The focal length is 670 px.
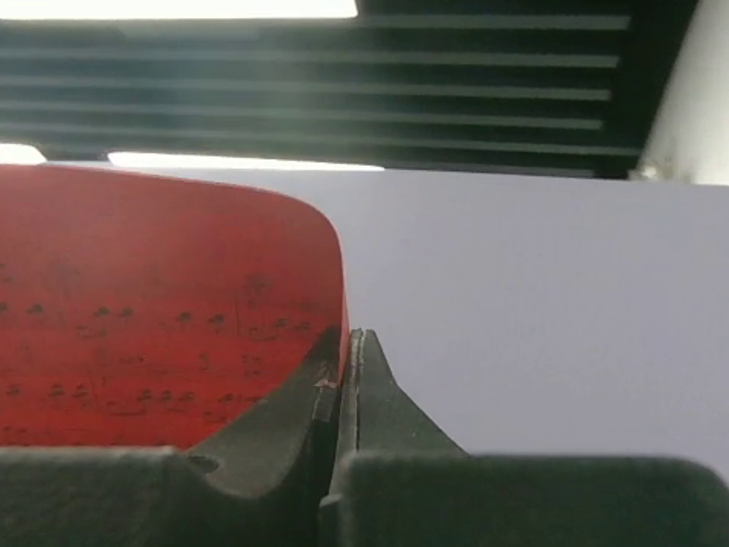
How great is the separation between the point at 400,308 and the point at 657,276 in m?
0.30

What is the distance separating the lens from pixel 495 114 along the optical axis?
1.89 metres

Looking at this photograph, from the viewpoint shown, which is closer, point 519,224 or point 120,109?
point 519,224

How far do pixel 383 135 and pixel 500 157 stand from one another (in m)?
0.37

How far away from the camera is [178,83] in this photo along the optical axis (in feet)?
6.57

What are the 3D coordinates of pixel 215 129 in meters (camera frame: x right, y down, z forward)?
(-0.489, -0.472, 2.172)

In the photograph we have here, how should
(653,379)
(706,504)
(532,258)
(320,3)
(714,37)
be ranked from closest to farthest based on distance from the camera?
(706,504)
(653,379)
(532,258)
(714,37)
(320,3)

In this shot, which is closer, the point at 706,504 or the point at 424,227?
the point at 706,504

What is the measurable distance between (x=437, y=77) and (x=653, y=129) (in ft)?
2.03

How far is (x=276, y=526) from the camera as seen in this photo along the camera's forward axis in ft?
0.17

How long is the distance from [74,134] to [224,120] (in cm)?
59.3

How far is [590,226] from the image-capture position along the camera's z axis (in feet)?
2.62

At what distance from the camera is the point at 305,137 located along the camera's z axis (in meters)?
2.12

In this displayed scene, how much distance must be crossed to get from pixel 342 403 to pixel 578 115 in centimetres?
191.4

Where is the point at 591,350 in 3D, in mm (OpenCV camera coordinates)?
(252, 85, 735)

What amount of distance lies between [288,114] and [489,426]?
152.0 cm

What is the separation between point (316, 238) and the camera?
6.33 inches

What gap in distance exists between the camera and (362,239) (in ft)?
2.70

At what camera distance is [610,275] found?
2.520 feet

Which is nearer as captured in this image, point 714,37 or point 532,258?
point 532,258

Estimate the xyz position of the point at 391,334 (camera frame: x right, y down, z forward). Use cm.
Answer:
(3.1, 7.0, 76.7)

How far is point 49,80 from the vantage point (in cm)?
210.7

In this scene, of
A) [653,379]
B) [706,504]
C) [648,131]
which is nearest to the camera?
[706,504]
